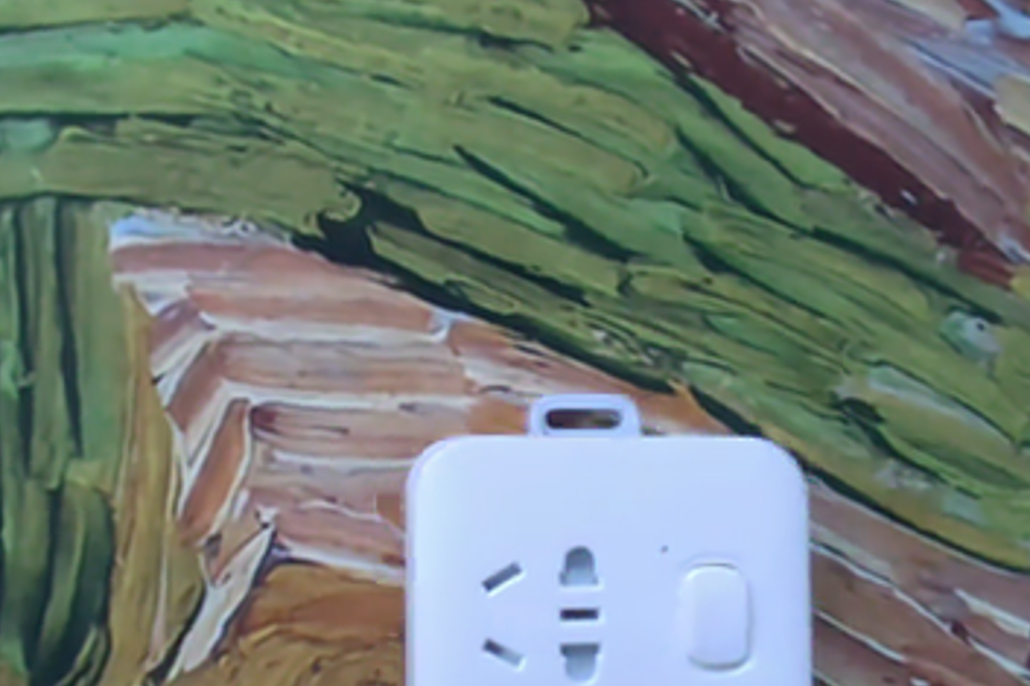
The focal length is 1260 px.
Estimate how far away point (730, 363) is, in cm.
25.9
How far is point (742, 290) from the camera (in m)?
0.260
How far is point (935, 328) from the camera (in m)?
0.265
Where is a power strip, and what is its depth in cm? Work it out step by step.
Location: (608, 608)
Opposite edges: (407, 627), (809, 618)
Size in the image = sqrt((809 - 407)^2 + (627 - 618)^2) = 402 px
Real size ≈ 7.5 cm
Distance = focal length * real size / size in the image = 1260 * 7.5 / 402 = 23.5 cm
